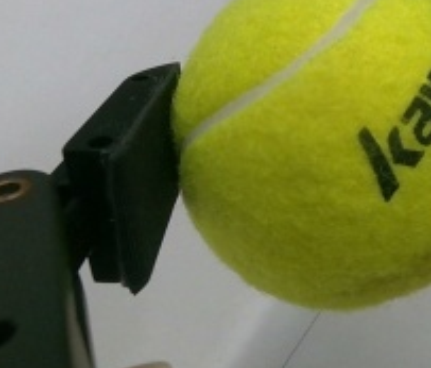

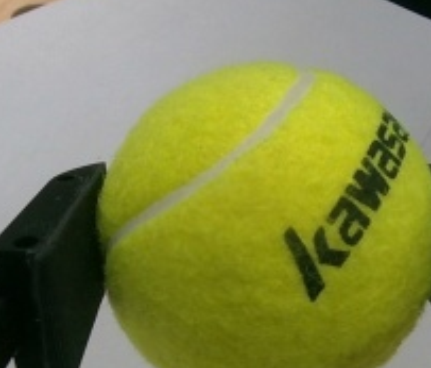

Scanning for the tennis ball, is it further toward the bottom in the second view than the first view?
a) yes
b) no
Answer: a)
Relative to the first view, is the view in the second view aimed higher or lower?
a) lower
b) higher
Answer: b)
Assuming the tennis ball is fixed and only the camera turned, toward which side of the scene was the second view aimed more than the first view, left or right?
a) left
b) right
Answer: b)
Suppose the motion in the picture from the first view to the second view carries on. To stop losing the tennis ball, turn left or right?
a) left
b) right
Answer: a)
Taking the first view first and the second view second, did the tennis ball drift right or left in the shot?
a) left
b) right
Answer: a)
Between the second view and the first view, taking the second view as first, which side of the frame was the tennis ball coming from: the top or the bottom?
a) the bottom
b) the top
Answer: a)
